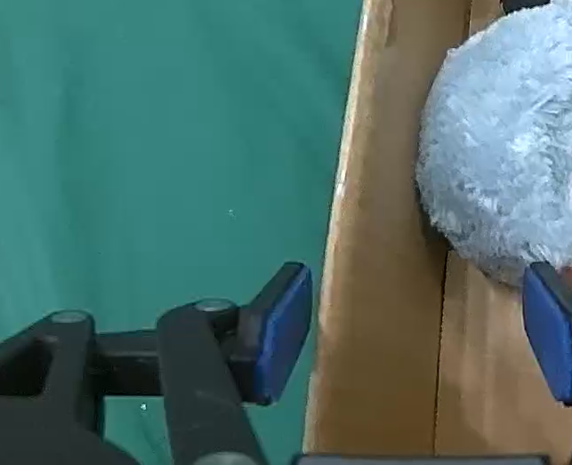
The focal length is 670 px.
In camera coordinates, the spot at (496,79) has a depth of 14.7 cm.
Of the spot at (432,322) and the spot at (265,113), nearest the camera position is the spot at (432,322).
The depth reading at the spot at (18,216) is 35.9 cm.
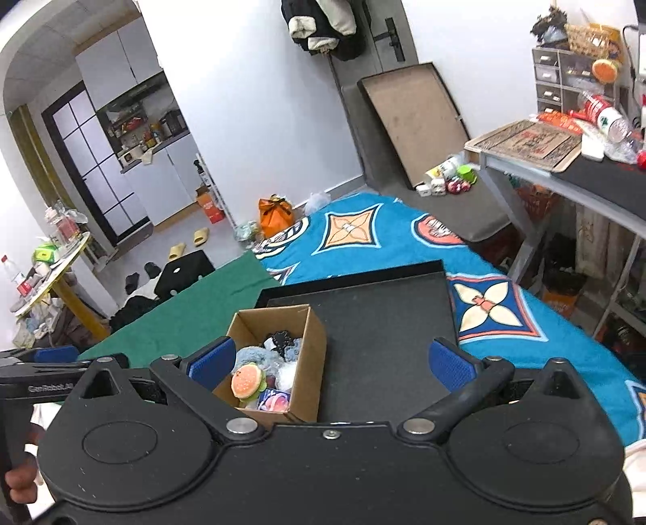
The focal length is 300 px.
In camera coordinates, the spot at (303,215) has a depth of 175.2 cm.
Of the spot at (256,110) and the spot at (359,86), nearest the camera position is the spot at (359,86).
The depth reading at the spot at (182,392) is 6.5 cm.
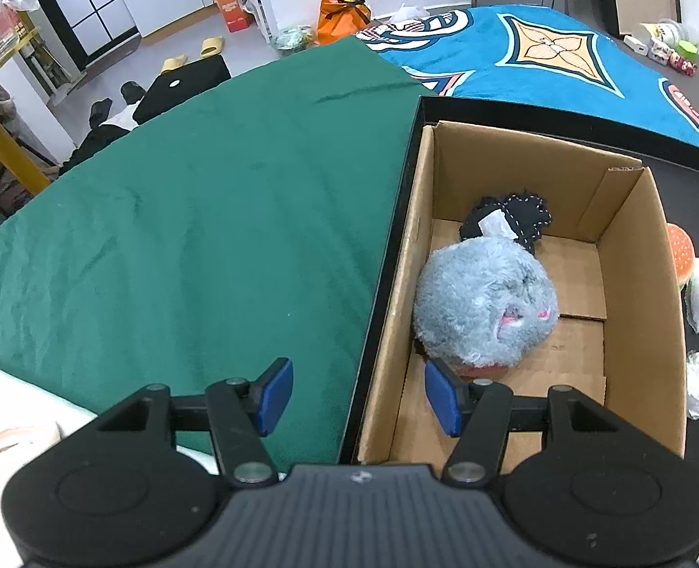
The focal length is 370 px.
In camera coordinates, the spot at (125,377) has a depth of 28.4 cm.
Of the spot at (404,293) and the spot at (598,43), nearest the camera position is the spot at (404,293).
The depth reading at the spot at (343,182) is 33.7 cm.
